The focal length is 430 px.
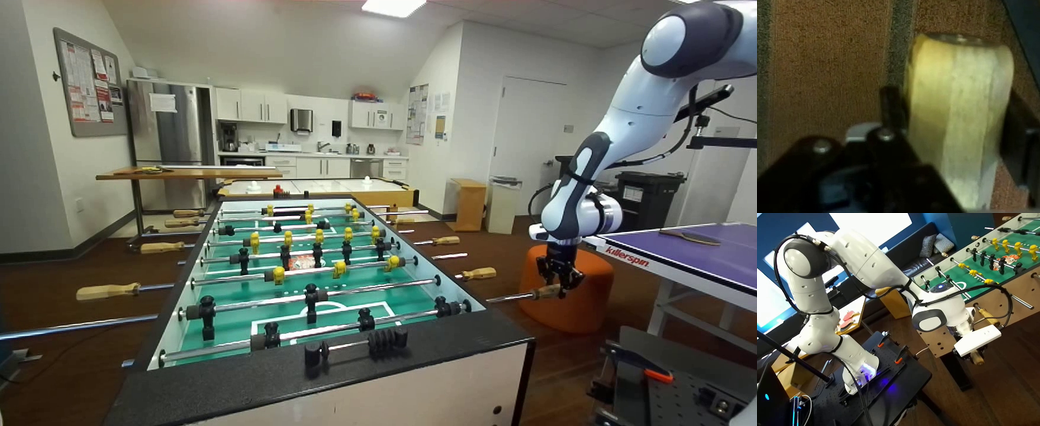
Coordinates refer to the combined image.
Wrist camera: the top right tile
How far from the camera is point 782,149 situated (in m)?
1.099

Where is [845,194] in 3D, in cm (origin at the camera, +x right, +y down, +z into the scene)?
(-1.5, 2.4, 12.0)

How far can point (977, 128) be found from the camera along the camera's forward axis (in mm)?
146

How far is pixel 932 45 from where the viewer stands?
14.5cm

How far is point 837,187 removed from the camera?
0.387 ft

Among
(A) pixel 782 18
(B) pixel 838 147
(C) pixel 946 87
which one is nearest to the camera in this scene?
(B) pixel 838 147

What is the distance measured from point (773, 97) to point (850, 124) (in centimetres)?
20.4

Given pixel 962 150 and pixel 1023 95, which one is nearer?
pixel 962 150

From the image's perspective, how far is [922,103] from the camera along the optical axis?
146 mm

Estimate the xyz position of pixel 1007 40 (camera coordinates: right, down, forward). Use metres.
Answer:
(0.259, -0.158, 1.040)

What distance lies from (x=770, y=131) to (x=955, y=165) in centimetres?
99.5

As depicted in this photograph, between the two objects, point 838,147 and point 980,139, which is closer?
point 838,147

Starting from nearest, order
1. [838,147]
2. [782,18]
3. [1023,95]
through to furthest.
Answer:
[838,147] < [782,18] < [1023,95]

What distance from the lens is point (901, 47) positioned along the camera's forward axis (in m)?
1.029

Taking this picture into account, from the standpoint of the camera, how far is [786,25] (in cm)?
99.5

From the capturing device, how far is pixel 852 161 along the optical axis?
12.2 centimetres

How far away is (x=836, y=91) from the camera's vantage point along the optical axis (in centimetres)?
105.5

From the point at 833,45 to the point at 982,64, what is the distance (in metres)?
0.906

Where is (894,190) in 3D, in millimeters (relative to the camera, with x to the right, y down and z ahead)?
(-1, 18, 97)

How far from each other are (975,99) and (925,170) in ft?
0.150

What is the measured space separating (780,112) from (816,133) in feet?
0.343

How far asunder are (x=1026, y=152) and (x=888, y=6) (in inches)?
35.21

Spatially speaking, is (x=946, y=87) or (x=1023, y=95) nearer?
(x=946, y=87)
